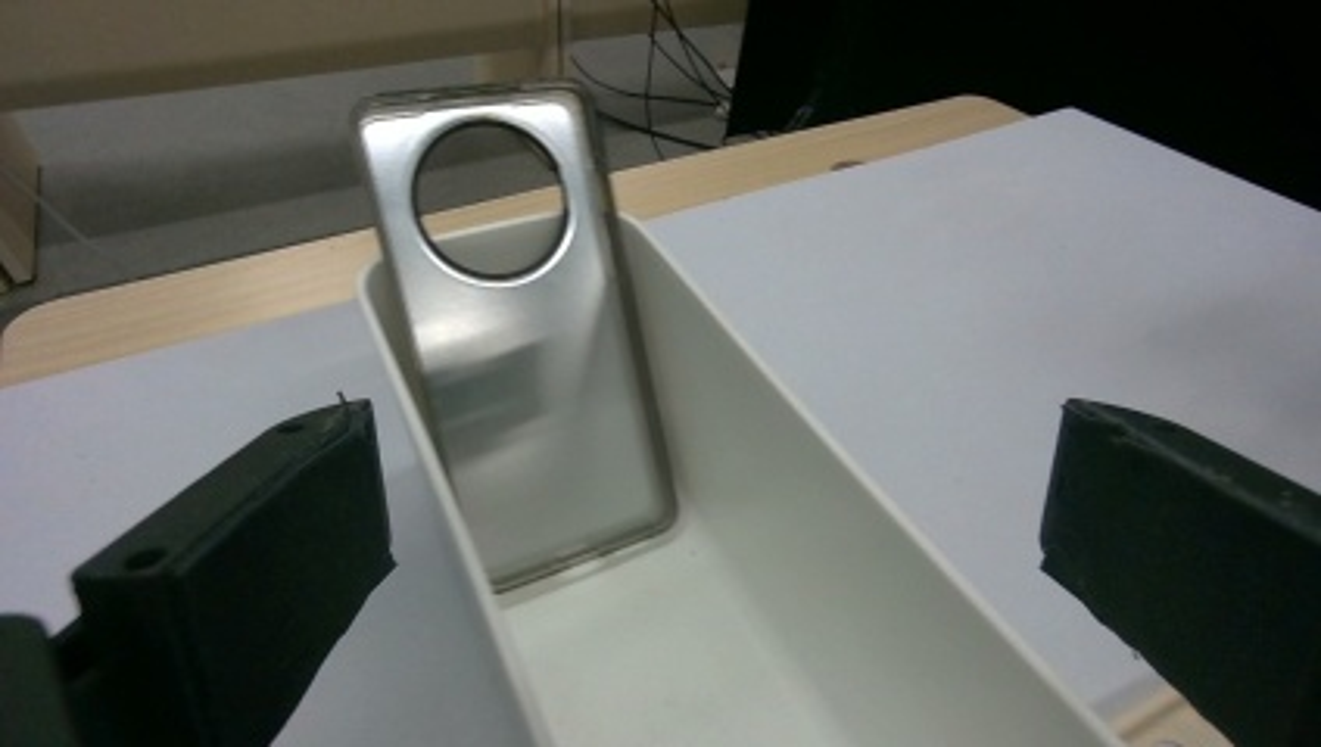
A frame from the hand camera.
the silver metal plate at [531, 365] how wide
(in centimetres) Answer in a sentence.
My estimate is 7.2 centimeters.
How long is the silver metal plate at [531, 365], as best you can tell in centimetres? Tell me briefly.
16.5 centimeters.
Estimate the camera's range to the long white bin at [783, 627]. (in centimetres) Answer in a sentence.
I'd say 22.2 centimeters.
